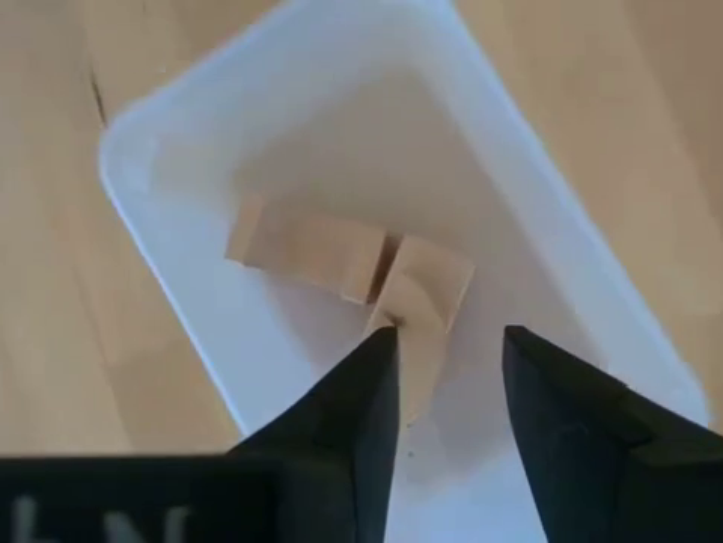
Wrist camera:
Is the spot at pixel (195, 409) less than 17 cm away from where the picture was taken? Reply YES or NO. NO
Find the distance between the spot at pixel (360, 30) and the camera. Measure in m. Roughly 0.218 m.
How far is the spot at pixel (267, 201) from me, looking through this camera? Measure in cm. Roughly 20.0 cm.
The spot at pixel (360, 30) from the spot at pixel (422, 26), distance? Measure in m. Roughly 0.028 m.
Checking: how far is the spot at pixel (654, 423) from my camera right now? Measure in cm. Depth: 6.1 cm.
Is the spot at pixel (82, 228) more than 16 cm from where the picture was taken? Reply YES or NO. YES
